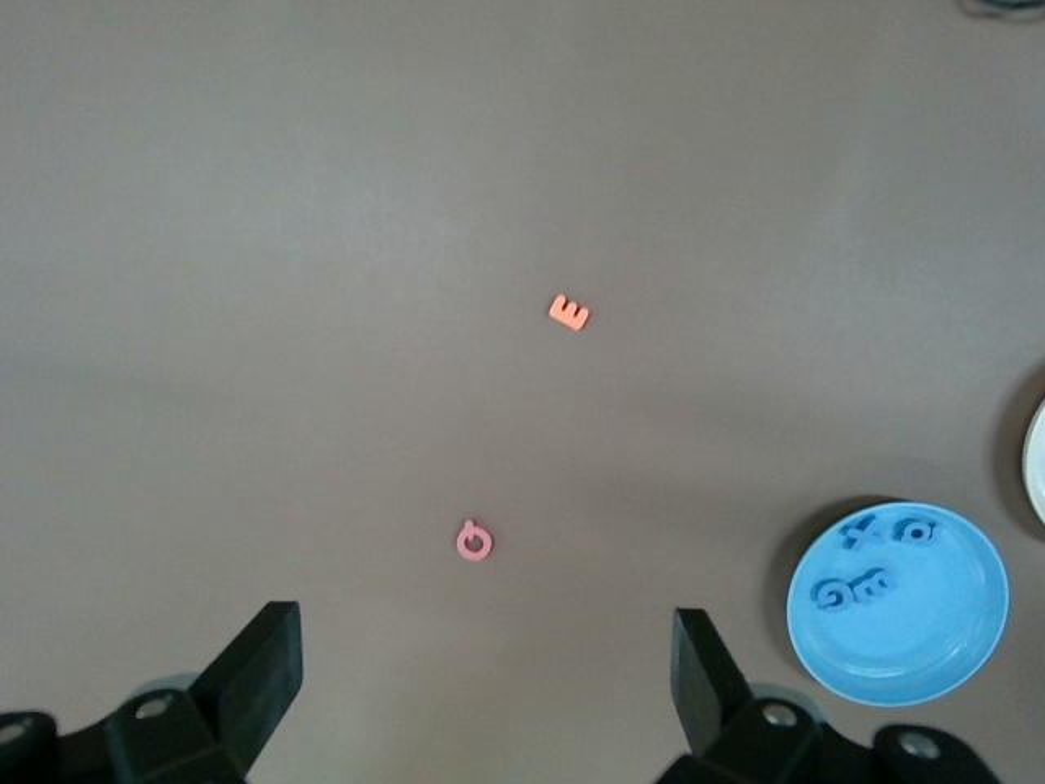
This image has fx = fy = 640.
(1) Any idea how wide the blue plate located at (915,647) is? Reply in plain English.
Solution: For the blue plate located at (915,647), the width is 19.5 centimetres.
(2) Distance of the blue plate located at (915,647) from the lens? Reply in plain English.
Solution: The blue plate located at (915,647) sits 59.8 centimetres from the camera.
